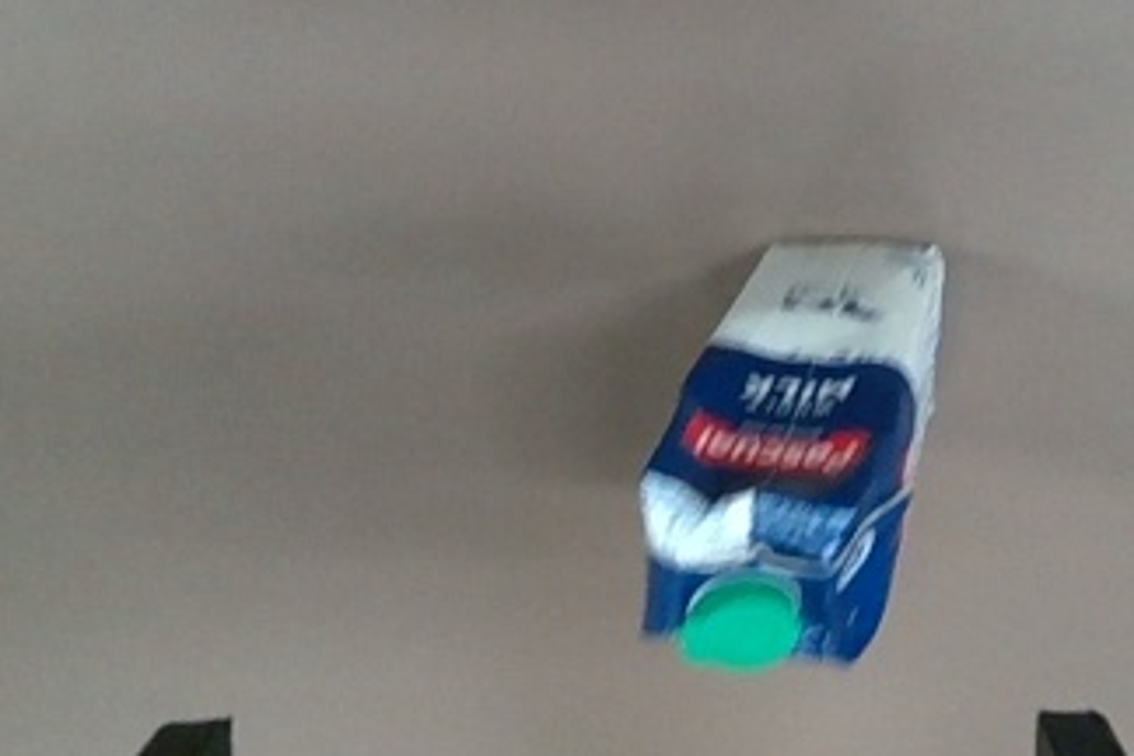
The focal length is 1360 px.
width of the green cap at column 743, row 621? A rough figure will do.
32 mm
